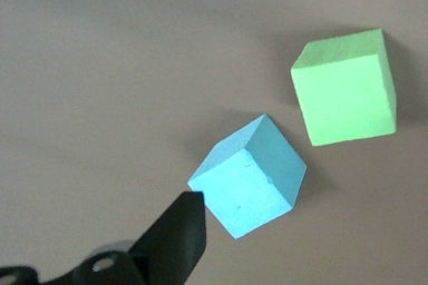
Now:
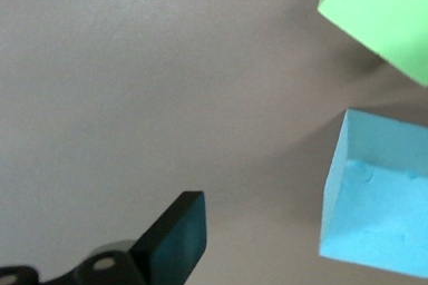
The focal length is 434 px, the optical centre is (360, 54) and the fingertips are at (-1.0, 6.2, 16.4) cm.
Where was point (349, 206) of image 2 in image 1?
[223, 170]
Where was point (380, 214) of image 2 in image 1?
[237, 188]
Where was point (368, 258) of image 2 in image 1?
[212, 206]
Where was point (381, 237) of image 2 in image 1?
[228, 199]
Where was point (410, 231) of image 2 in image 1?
[246, 207]
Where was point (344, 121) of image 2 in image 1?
[258, 120]
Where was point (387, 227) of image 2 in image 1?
[235, 197]
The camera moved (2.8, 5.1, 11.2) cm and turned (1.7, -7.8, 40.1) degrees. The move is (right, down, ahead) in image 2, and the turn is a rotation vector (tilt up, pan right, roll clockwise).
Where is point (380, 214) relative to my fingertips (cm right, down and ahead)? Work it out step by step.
In image 1: (237, 188)
Lens distortion: small
With the camera's turn undone = (237, 188) rotated by (-1.7, 7.8, -40.1) degrees = (411, 228)
Parallax in x = 411 − 380 = 31 px
Pixels from centre = 411 − 360 = 51 px
Depth = (focal length × move right − pixels from centre × move ahead) / parallax = (434 × 2.8 − 51 × 11.2) / 31 = (1215.2 − 571.2) / 31 = 644 / 31 = 20.8 cm
Right of the camera = (x − centre x) × depth / focal length = (380 − 360) × 20.8 / 434 = 1.0 cm
Down from the camera = (y − centre y) × depth / focal length = (214 − 54) × 20.8 / 434 = 7.7 cm
From the fingertips = (right, down, depth) − fingertips = (1.0, 7.7, 20.8) − (-1.0, 6.2, 16.4) = (2.0, 1.5, 4.4) cm
Between the fingers? no
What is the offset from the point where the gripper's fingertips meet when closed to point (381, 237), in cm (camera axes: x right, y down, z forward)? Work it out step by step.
In image 1: (228, 199)
Lens distortion: small
With the camera's turn undone = (228, 199) rotated by (-1.7, 7.8, -40.1) degrees = (411, 242)
Parallax in x = 411 − 381 = 30 px
Pixels from centre = 411 − 360 = 51 px
Depth = (focal length × move right − pixels from centre × move ahead) / parallax = (434 × 2.8 − 51 × 11.2) / 30 = (1215.2 − 571.2) / 30 = 644 / 30 = 21.5 cm
Right of the camera = (x − centre x) × depth / focal length = (381 − 360) × 21.5 / 434 = 1.0 cm
Down from the camera = (y − centre y) × depth / focal length = (237 − 54) × 21.5 / 434 = 9.1 cm
From the fingertips = (right, down, depth) − fingertips = (1.0, 9.1, 21.5) − (-1.0, 6.2, 16.4) = (2.0, 2.9, 5.1) cm
Between the fingers? no
